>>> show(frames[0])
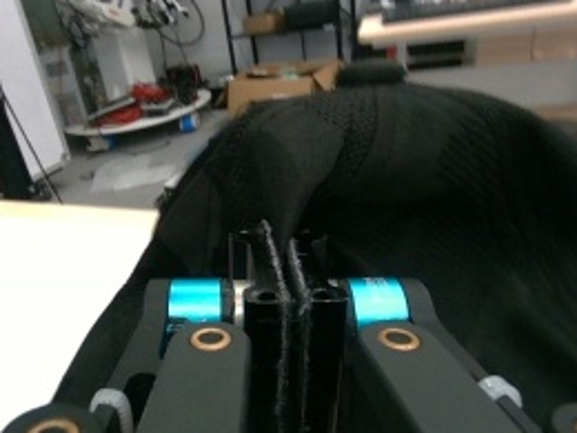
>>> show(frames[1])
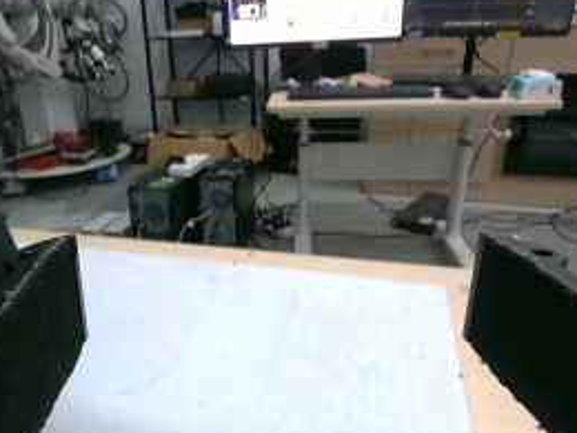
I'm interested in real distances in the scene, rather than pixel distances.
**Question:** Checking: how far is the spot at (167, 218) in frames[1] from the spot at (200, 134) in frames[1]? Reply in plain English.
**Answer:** They're about 1.39 m apart.

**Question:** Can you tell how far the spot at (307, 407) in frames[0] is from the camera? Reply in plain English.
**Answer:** Roughly 0.09 m from the viewpoint.

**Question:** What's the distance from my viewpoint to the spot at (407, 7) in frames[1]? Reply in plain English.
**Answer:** 1.70 m from the camera.

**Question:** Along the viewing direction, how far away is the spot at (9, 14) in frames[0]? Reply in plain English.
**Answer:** 2.02 m from the camera.

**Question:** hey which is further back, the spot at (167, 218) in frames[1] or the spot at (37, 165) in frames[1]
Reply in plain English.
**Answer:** Farther: the spot at (37, 165) in frames[1]

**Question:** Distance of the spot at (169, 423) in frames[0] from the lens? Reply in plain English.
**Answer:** Somewhere near 0.05 m.

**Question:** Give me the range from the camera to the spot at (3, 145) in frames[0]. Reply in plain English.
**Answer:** 1.30 m or so.

